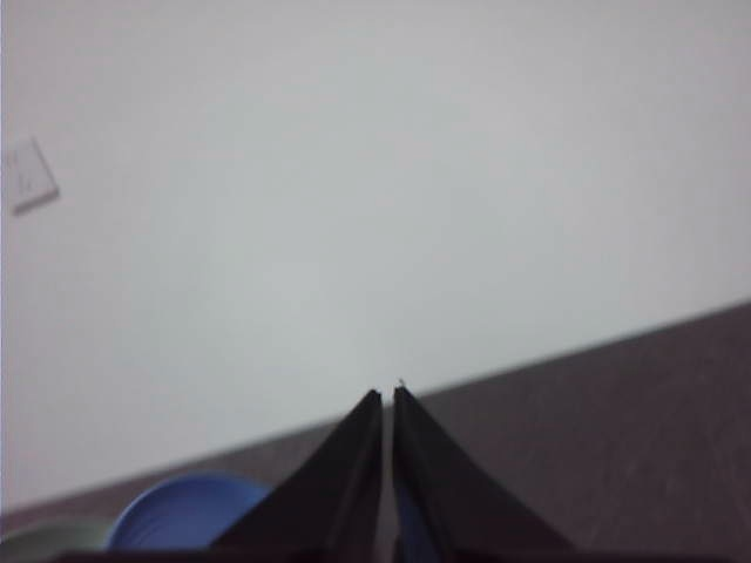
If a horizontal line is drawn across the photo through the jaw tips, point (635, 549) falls below it.
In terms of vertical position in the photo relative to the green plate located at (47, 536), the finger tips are further up.
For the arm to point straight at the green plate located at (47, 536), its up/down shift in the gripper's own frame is 0.26 m down.
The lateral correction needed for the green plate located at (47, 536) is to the left.
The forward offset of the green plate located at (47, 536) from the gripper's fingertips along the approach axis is 0.21 m.
